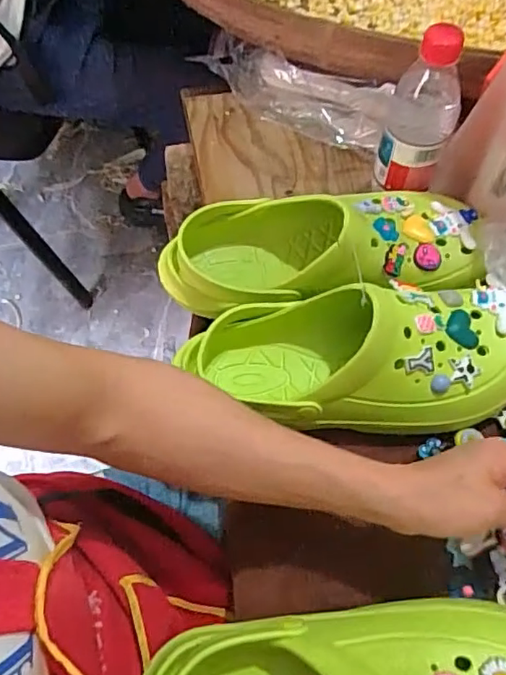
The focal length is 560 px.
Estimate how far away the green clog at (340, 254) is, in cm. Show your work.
Opposite edges: (157, 267), (472, 229)
Real span ~ 28.1 cm
Apparent span = sqrt((472 - 157)**2 + (267 - 229)**2) = 317 px
Distance = focal length * real span / apparent span = 560 * 28.1 / 317 = 49.6 cm
